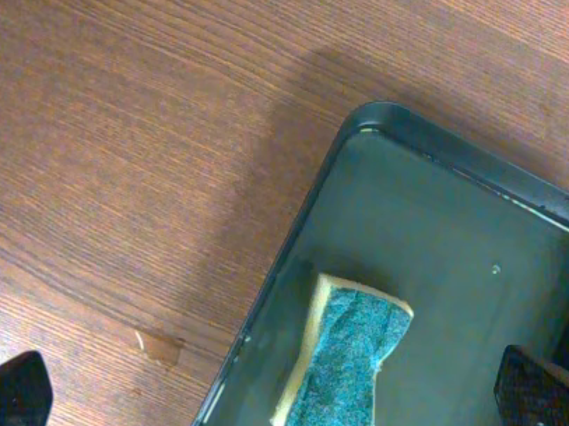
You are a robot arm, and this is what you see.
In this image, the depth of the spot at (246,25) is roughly 29.0 cm.
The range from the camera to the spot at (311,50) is 29.2 cm.
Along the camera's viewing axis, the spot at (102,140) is 28.1 cm out.
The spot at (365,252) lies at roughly 28.3 cm from the camera.
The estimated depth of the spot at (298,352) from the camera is 27.7 cm.
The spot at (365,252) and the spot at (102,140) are 17.8 cm apart.
